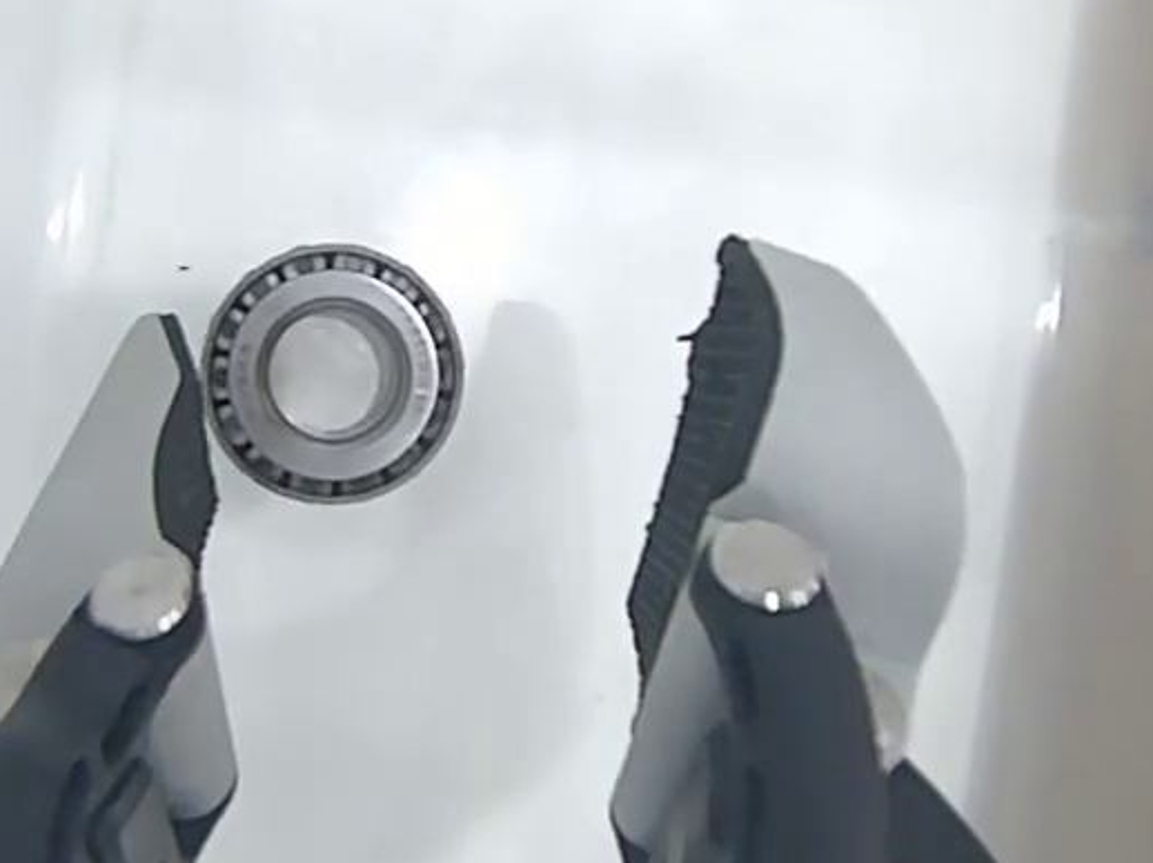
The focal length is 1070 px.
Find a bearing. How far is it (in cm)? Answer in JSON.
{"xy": [328, 377], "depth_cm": 16.2}
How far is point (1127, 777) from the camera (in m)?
0.16
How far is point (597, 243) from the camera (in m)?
0.17
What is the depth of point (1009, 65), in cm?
17.8
